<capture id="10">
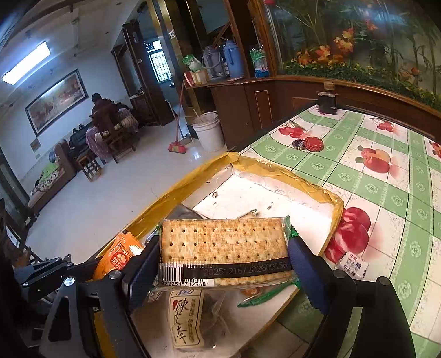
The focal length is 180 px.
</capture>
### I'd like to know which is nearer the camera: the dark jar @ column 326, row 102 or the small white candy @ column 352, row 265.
the small white candy

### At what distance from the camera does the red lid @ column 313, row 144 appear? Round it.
29 centimetres

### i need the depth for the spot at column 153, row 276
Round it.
8 centimetres

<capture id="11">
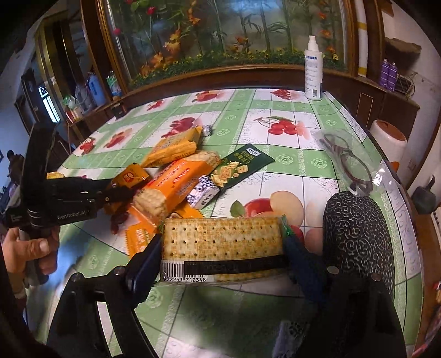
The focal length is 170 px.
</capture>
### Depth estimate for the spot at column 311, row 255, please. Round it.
8 centimetres

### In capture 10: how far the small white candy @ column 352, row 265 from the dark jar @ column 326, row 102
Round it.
44 centimetres

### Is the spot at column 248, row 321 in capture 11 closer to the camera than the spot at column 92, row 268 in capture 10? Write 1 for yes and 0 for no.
1

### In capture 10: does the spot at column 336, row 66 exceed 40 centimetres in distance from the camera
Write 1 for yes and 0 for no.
1

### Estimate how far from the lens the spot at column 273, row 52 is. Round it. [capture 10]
102 centimetres

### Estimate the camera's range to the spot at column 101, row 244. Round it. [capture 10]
129 centimetres

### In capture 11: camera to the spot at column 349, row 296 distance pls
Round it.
5 centimetres

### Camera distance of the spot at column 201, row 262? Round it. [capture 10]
9 centimetres

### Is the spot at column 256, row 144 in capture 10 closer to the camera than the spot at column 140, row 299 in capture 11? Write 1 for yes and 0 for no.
0

